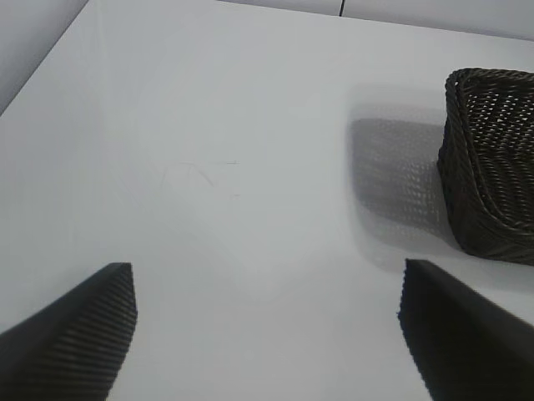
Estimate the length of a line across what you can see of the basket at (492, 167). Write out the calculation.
Real span ~ 19.5 cm
Edge pixels: (485, 68), (485, 258)
Span in the image = 258 - 68 = 190 px
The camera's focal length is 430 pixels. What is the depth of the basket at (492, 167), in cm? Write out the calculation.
Depth = focal length * real span / span in the image = 430 * 19.5 / 190 = 44.1 cm
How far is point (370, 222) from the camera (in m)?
0.427
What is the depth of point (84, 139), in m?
0.456
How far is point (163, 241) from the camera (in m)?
0.391
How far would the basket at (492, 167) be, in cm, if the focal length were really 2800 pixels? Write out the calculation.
Depth = focal length * real span / span in the image = 2800 * 19.5 / 190 = 287.4 cm
